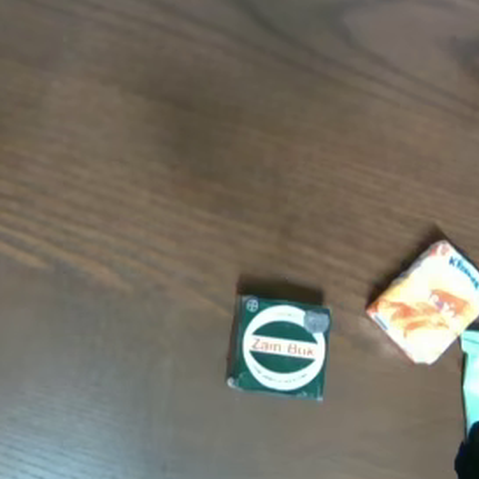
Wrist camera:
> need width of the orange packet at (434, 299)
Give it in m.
0.074 m
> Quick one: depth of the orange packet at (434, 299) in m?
It's roughly 0.389 m from the lens.
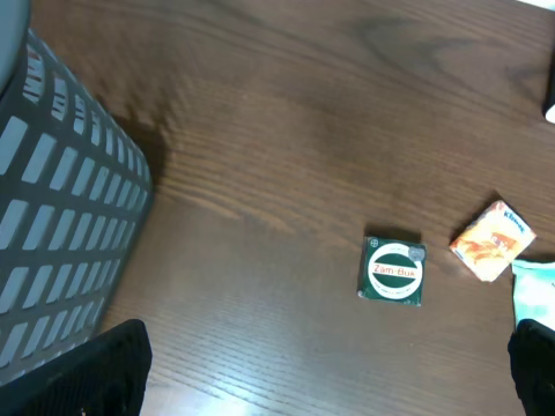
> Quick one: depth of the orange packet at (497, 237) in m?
It's roughly 0.389 m from the lens.
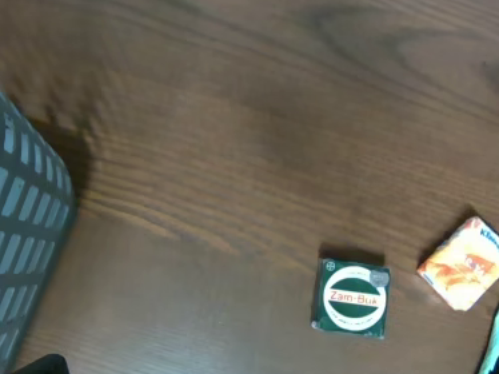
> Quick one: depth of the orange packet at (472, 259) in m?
It's roughly 0.393 m from the lens.
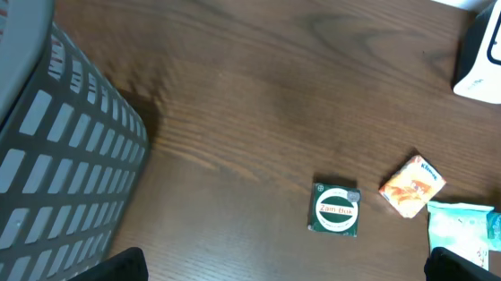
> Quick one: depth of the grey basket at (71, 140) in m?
It's roughly 0.212 m from the lens.
